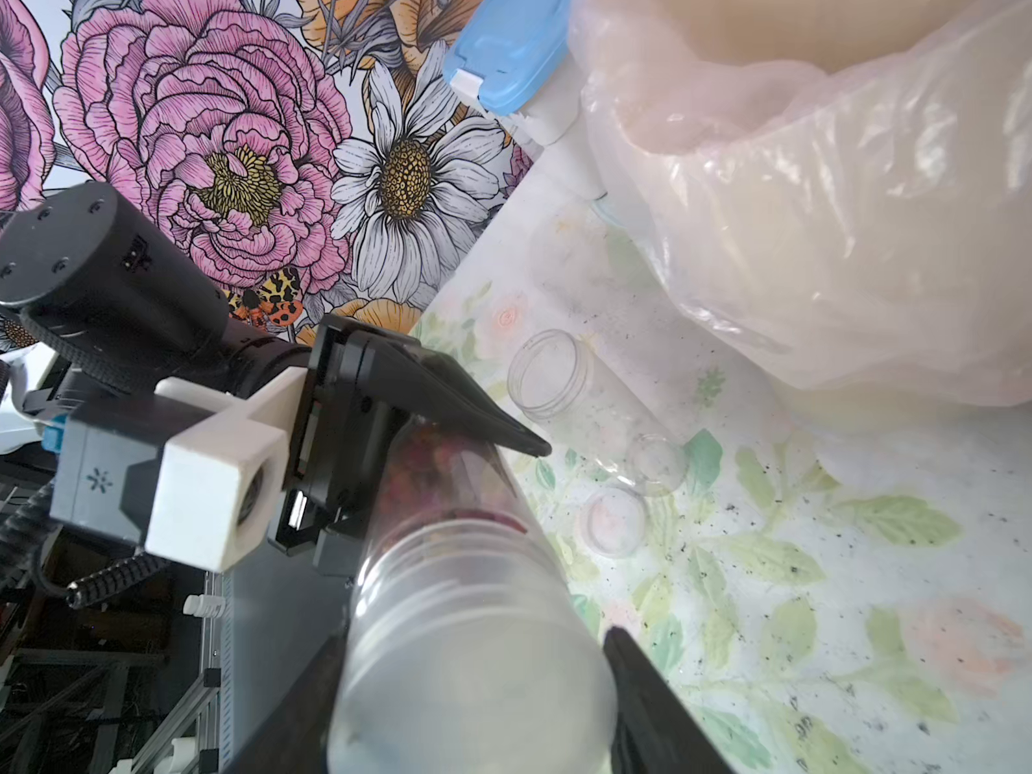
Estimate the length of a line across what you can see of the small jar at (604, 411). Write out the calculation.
Actual span ≈ 5.3 cm
Edges: (570, 447), (628, 387)
Span in pixels = √((628 − 570)² + (447 − 387)²) = 83 px
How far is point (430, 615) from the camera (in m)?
0.072
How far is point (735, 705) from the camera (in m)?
0.284
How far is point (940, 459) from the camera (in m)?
0.261
